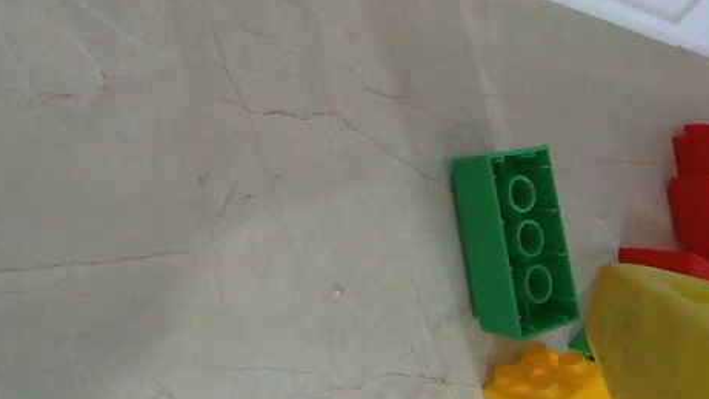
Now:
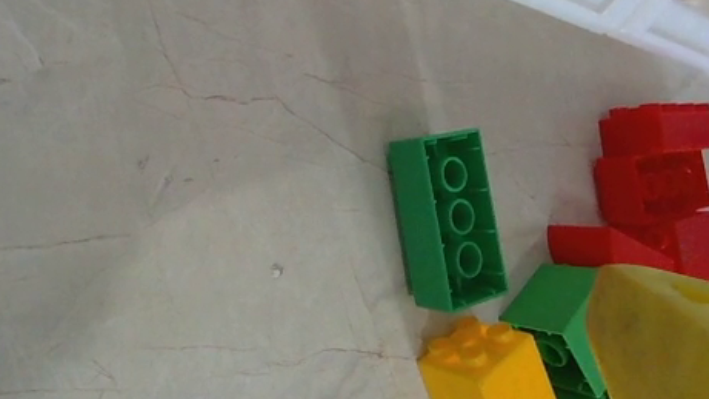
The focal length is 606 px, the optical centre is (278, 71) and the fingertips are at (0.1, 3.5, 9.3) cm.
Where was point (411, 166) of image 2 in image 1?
[476, 185]
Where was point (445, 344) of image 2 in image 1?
[512, 372]
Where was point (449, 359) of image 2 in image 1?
[517, 388]
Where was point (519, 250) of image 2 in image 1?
[589, 274]
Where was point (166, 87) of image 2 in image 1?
[227, 101]
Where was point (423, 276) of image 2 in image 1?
[489, 299]
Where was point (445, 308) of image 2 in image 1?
[513, 334]
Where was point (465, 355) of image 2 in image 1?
[534, 384]
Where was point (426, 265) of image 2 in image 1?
[492, 288]
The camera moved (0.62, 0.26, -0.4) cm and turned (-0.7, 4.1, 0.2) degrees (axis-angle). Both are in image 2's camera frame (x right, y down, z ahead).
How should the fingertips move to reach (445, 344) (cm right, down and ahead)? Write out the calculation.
Match in image 1: (512, 372)
Lens distortion: small, but the shift is too small to rely on once the turn is undone
Depth ≈ 22.9 cm
Right of the camera = (x - centre x) * depth / focal length = (445 - 278) * 22.9 / 606 = 6.3 cm
Down from the camera = (y - centre y) * depth / focal length = (344 - 71) * 22.9 / 606 = 10.3 cm
From the fingertips = (right, down, depth) - fingertips = (6.3, 10.3, 22.9) - (0.1, 3.5, 9.3) = (6.2, 6.8, 13.6) cm
Between the fingers? no
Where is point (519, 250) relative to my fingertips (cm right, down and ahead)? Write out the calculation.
Match in image 1: (589, 274)
Lens distortion: small, but the shift is too small to rely on once the turn is undone
Depth ≈ 26.9 cm
Right of the camera = (x - centre x) * depth / focal length = (519 - 278) * 26.9 / 606 = 10.7 cm
Down from the camera = (y - centre y) * depth / focal length = (250 - 71) * 26.9 / 606 = 7.9 cm
From the fingertips = (right, down, depth) - fingertips = (10.7, 7.9, 26.9) - (0.1, 3.5, 9.3) = (10.6, 4.4, 17.6) cm
Between the fingers? no
